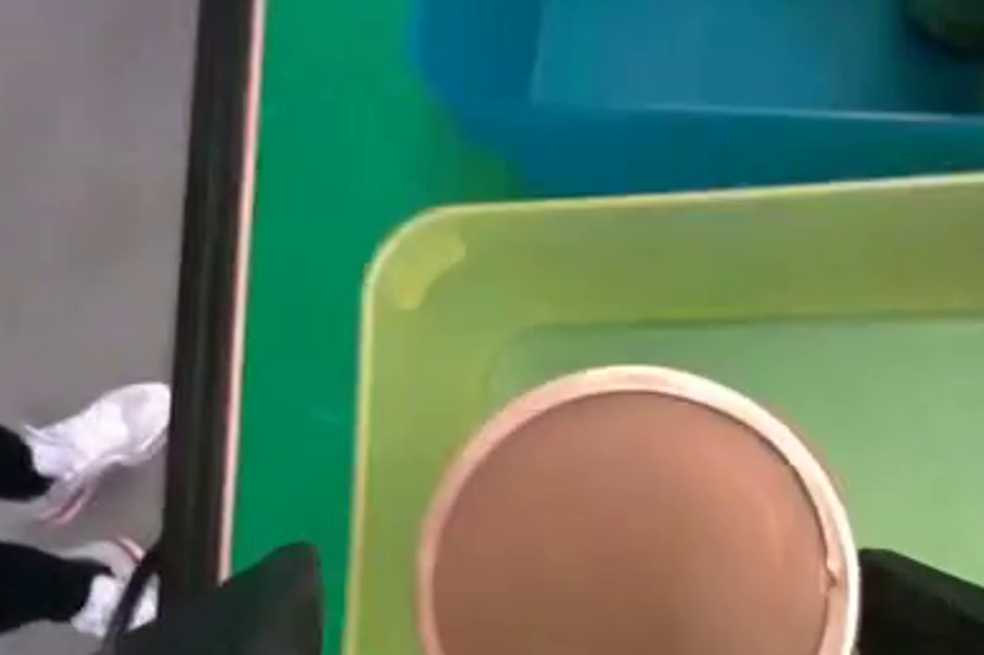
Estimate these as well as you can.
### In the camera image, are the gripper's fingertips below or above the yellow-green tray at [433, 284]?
The gripper's fingertips appear below the yellow-green tray at [433, 284] in the camera image.

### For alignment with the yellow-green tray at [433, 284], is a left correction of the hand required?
yes

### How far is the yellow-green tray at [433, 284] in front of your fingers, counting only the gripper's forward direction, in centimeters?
Something like 9.3 cm.

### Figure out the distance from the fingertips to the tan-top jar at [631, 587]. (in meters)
Around 0.015 m to the tan-top jar at [631, 587].

